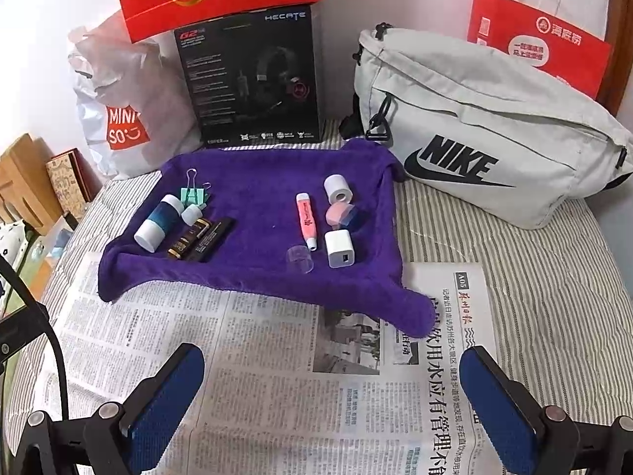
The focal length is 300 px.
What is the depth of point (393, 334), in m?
0.275
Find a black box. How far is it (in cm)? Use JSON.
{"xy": [251, 66], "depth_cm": 36.4}
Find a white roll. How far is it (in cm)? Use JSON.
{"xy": [335, 184], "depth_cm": 35.9}
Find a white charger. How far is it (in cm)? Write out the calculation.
Position in the image: (338, 239)
Edge pixels: (336, 230), (343, 267)
Size in the image = sqrt((343 - 336)^2 + (267 - 230)^2) = 38 px
Physical size: about 3.9 cm
Depth = focal length * physical size / size in the image = 300 * 3.9 / 38 = 30.8 cm
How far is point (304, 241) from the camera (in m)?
0.341
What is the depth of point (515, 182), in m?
0.300
